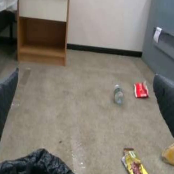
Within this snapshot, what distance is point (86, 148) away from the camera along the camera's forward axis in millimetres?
775

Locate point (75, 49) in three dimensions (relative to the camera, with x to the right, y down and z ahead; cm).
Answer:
(-11.7, -29.0, 182.0)

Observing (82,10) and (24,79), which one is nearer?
(24,79)

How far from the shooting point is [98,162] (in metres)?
0.731

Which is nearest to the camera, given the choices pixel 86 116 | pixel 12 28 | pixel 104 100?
pixel 86 116

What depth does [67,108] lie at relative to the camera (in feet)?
3.249

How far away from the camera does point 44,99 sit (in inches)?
40.02

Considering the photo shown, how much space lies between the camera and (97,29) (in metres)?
1.792

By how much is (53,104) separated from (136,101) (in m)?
0.550

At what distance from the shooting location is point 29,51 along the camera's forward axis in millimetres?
1403

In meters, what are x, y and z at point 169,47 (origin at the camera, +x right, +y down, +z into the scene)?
(0.624, -0.226, 1.386)

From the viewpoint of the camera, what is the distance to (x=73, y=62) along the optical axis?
152.8cm

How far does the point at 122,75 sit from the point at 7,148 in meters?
1.044

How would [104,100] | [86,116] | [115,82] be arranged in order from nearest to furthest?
[86,116], [104,100], [115,82]

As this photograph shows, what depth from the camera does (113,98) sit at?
1.165 metres

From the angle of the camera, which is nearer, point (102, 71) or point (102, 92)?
point (102, 92)

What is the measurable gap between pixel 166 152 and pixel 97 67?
2.804 ft

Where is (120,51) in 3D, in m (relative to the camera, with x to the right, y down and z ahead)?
(0.351, -0.282, 1.894)

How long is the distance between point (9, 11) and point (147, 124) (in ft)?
4.045

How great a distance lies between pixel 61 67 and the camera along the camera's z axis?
4.658 ft

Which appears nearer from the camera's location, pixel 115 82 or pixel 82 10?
pixel 115 82

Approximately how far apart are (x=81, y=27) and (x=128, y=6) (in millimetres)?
484

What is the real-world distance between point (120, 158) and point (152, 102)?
549mm
